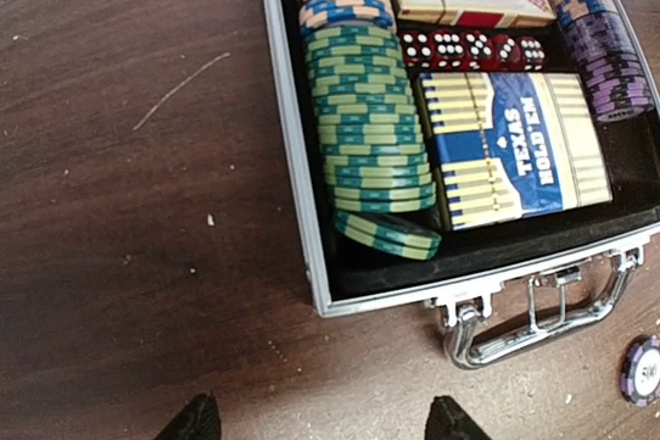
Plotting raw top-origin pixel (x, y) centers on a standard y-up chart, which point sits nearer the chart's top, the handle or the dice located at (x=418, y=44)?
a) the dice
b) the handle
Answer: b) the handle
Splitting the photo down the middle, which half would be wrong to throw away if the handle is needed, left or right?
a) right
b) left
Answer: a) right
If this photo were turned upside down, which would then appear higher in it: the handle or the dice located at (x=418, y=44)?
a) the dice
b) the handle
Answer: b) the handle
